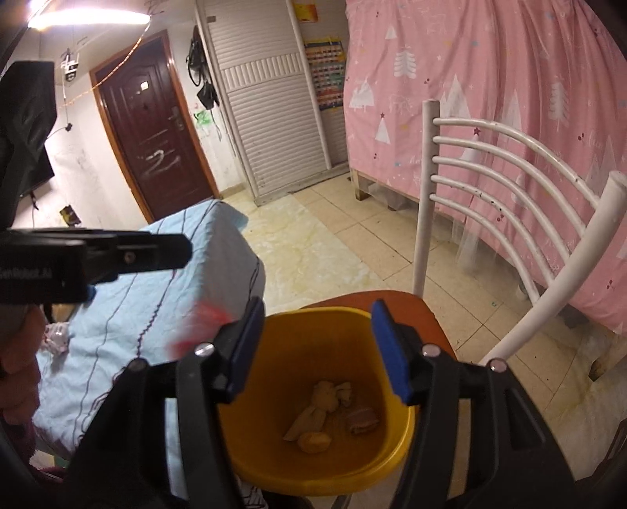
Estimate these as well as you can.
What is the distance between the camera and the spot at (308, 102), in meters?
1.783 m
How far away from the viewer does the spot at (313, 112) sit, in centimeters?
184.9 cm
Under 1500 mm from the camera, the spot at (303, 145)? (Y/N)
N
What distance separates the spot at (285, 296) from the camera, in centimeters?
120.2 cm
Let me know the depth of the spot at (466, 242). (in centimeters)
96.5 cm
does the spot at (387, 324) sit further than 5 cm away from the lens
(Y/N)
Y
